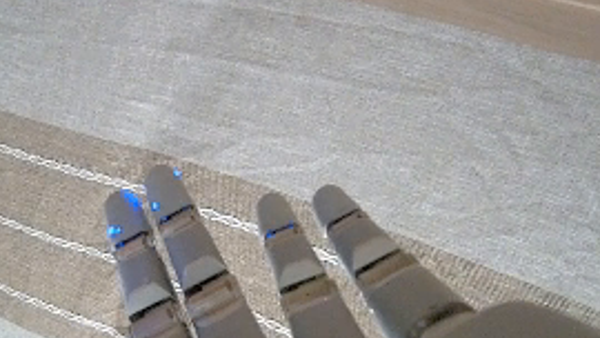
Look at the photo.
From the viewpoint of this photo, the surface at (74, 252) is seventy-two centimetres away.
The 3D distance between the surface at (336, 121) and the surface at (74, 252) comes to forty-three centimetres.
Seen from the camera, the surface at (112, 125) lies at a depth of seventy centimetres.
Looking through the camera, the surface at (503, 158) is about sixty-two centimetres away.
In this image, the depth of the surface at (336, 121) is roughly sixty-four centimetres.
